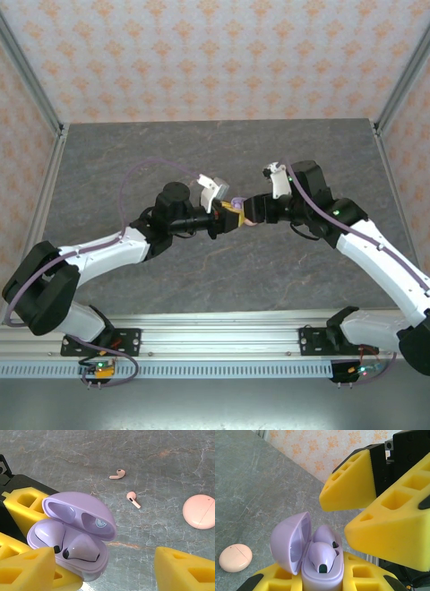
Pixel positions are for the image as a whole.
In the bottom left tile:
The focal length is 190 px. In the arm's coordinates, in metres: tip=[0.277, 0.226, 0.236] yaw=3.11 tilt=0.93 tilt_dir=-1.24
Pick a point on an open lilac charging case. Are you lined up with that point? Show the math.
Open lilac charging case: at (74, 534)
Going straight down, the gripper lands at: (114, 555)
Gap right in the image ≈ -0.021 m
Gap up in the image ≈ 0.012 m
Image right, in the arm's axes = (cos(yaw), sin(yaw)) = (cos(3.11), sin(3.11)) = (-1.000, 0.032)
Image up, in the arm's axes = (-sin(yaw), cos(yaw)) = (-0.032, -1.000)
Move = gap right × image right + gap up × image up = -0.021 × (-1.000, 0.032) + 0.012 × (-0.032, -1.000) = (0.021, -0.013) m
New position = tip + move = (0.277, 0.226) + (0.021, -0.013) = (0.298, 0.213) m
Length of the move = √(0.021² + (-0.013)²) = 0.025 m
Lined up (within 0.02 m)? 0.025 ≥ 0.02, so no
